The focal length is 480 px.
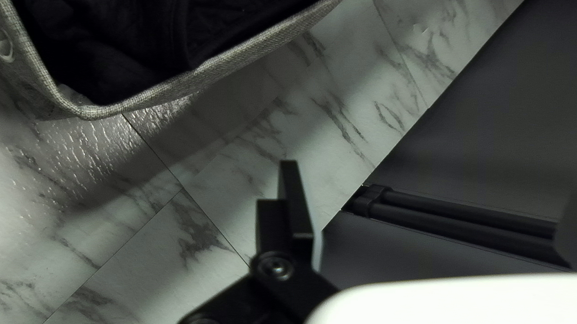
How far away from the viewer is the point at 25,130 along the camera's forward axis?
0.365 meters

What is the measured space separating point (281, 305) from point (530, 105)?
21.71 inches

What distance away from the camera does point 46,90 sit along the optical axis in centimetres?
26.7

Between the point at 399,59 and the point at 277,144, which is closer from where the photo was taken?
the point at 277,144

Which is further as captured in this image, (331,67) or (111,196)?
(331,67)

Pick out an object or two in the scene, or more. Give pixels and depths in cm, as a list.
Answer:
- basket (73,109): 27.1 cm

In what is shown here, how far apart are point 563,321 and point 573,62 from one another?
59.7cm

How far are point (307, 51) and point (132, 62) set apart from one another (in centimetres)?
26.5

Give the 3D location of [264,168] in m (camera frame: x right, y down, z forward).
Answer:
(-0.025, 0.007, 0.502)

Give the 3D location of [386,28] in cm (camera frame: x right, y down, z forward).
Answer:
(11.2, -15.6, 58.3)

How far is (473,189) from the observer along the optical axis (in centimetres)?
51.8

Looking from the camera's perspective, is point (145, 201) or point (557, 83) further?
point (557, 83)

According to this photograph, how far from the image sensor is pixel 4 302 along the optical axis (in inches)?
14.39

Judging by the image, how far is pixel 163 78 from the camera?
12.02 inches

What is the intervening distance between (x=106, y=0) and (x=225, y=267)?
0.295m

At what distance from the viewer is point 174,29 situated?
0.281 metres

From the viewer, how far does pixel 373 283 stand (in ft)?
1.571

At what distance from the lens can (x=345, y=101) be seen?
55.8cm
